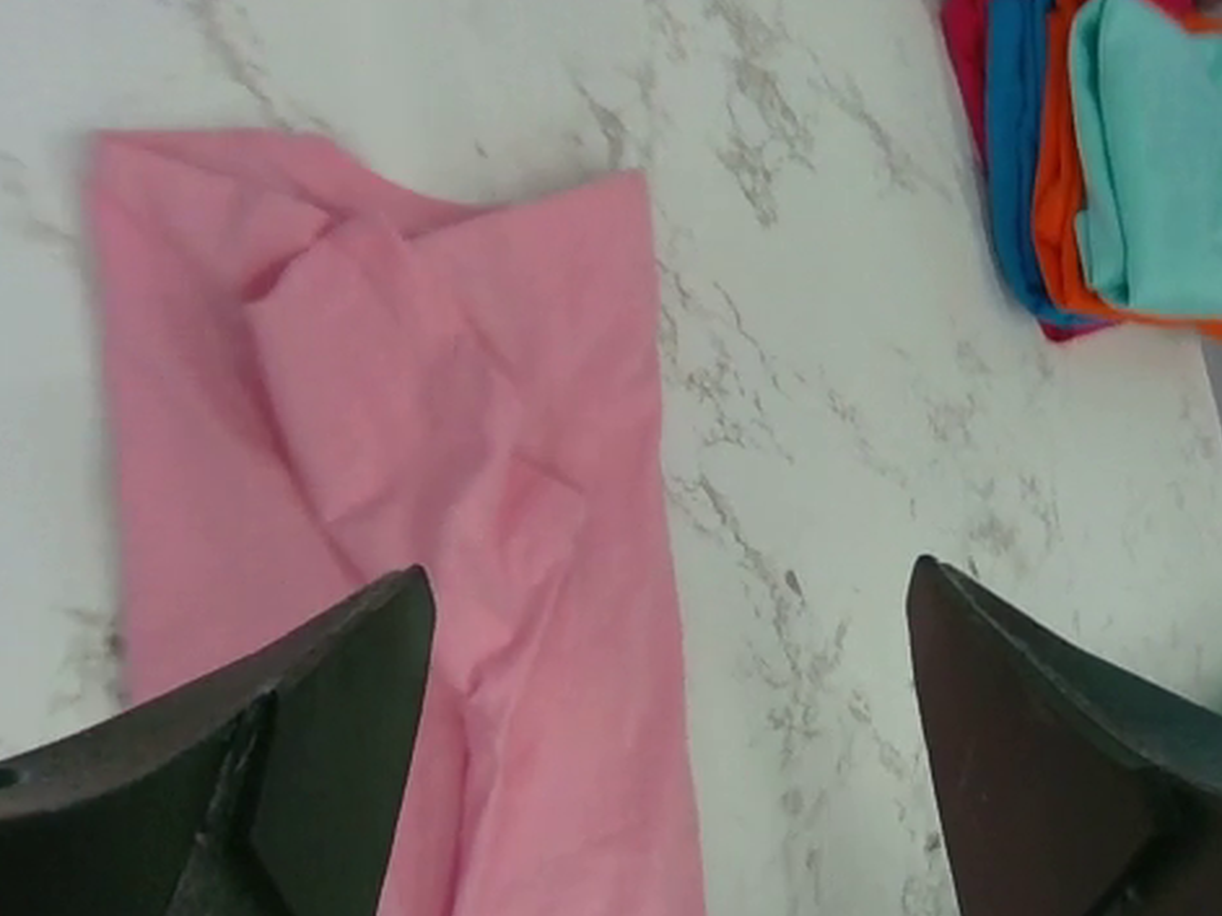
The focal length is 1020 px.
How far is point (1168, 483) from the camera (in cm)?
68.2
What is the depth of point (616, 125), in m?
0.49
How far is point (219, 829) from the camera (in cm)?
8.0
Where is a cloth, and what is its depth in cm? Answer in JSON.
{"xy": [1207, 219], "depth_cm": 57.5}
